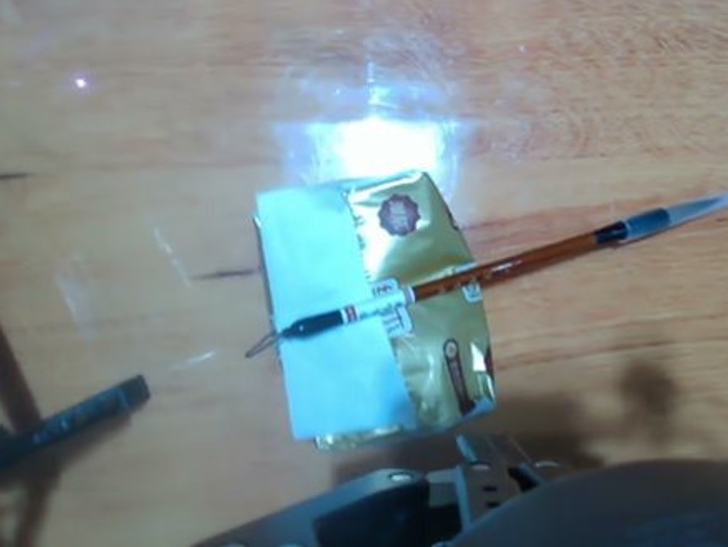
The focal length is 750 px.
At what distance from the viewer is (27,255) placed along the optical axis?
41.0cm

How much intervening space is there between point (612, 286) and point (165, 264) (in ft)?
0.784

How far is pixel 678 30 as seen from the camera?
39.7 centimetres

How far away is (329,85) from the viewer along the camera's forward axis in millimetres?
404

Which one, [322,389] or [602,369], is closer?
[322,389]

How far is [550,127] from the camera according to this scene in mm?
400

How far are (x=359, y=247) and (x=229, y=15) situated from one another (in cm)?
15.4

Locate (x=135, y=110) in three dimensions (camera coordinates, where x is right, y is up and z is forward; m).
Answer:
(-0.123, 0.088, 0.408)

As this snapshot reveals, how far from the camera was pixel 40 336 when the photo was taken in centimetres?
41.1

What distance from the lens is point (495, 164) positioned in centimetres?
40.1

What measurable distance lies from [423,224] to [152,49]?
0.180 m

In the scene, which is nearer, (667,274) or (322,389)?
(322,389)

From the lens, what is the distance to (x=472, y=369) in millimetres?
356

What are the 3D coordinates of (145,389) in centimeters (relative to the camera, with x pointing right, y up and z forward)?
(-11.8, -6.2, 40.6)

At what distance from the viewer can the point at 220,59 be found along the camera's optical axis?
0.406m

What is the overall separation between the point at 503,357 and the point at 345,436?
10.4cm

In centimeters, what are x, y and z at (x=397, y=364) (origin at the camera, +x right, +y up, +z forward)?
(1.5, -4.2, 34.4)

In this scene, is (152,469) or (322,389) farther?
(152,469)

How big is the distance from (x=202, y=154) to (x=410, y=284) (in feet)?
0.459

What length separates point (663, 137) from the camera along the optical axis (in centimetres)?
39.8

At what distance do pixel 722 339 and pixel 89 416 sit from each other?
326 millimetres
